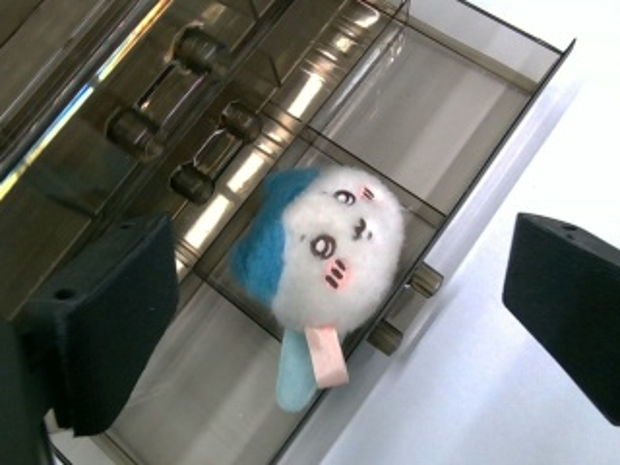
Please report the distance between the lens and point [231, 374]. (in centimetres) Digits only.
16.6
What distance is point [584, 446] from the camera at? (in centimetres) Digits only.
14.5
Which of the two, point [22, 225] or point [438, 444], is further from the camera?
point [438, 444]
Which is the closer of the two, point [520, 433] or point [589, 33]?
point [520, 433]
